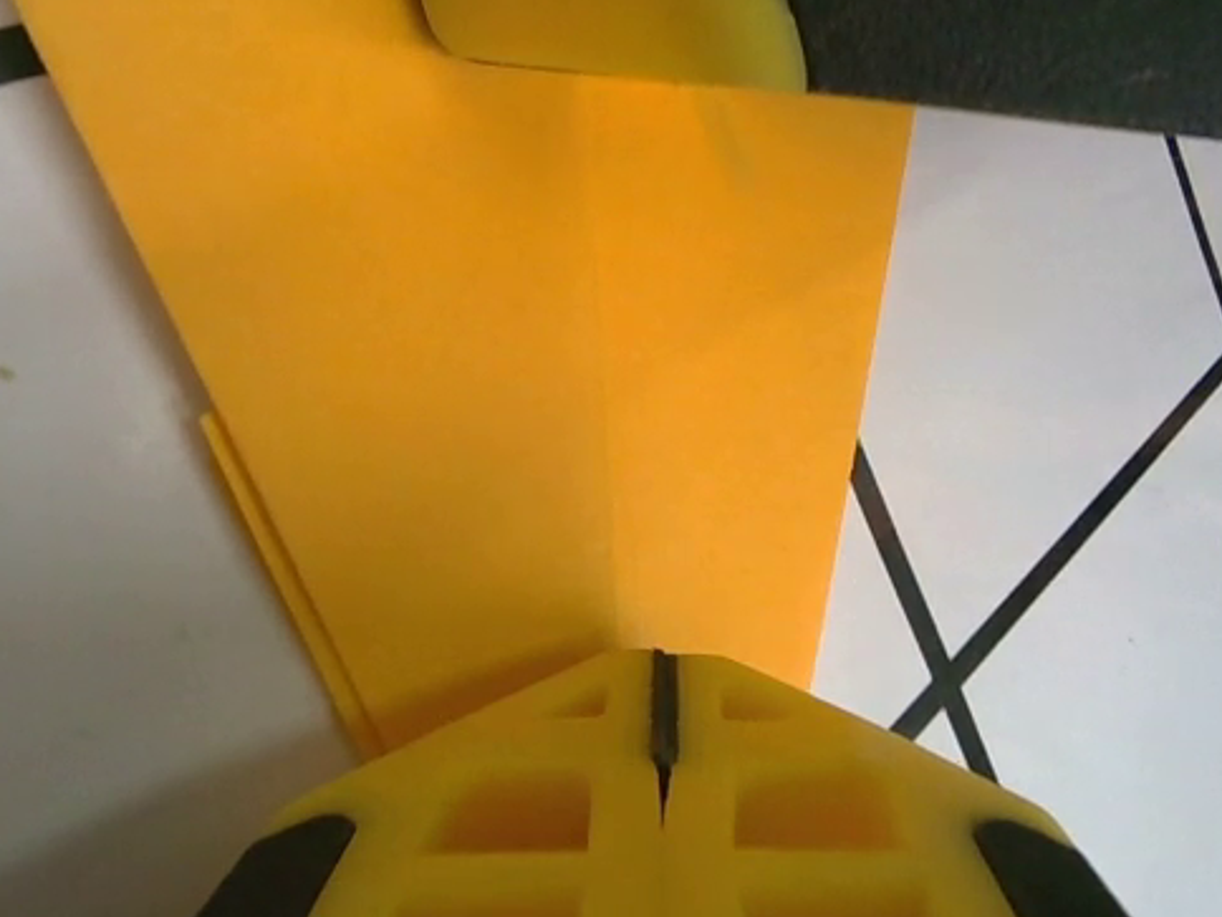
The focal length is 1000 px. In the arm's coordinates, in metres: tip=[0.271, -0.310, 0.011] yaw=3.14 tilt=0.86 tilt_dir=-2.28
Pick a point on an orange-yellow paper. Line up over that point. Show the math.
Orange-yellow paper: pixel (528, 332)
Spot straight below the gripper: (632, 699)
Offset right in the image ≈ -0.012 m
Offset up in the image ≈ 0.035 m
Image right, in the arm's axes = (cos(yaw), sin(yaw)) = (cos(3.14), sin(3.14)) = (-1.000, 0.002)
Image up, in the arm's axes = (-sin(yaw), cos(yaw)) = (-0.002, -1.000)
Move = offset right * image right + offset up * image up = -0.012 * (-1.000, 0.002) + 0.035 * (-0.002, -1.000) = (0.012, -0.035) m
Goal = tip + move = (0.271, -0.310) + (0.012, -0.035) = (0.283, -0.345) m
Length of the move = sqrt(0.012^2 + (-0.035)^2) = 0.037 m
Lined up already (within 0.02 m)? 0.037 >= 0.02, so no
